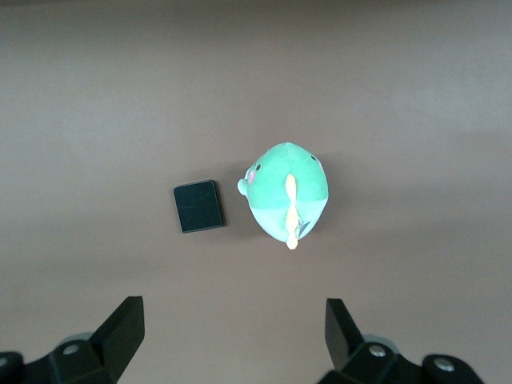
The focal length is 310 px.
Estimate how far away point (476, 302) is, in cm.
55.9
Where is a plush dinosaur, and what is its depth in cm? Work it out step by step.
Location: (285, 188)
Edge pixels: (258, 223), (316, 157)
Apparent size = √((316 − 258)² + (223 − 157)²) = 88 px
Actual size ≈ 11.1 cm
Depth = focal length × actual size / apparent size = 310 × 11.1 / 88 = 39.1 cm
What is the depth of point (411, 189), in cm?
53.4
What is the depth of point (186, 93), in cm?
51.9
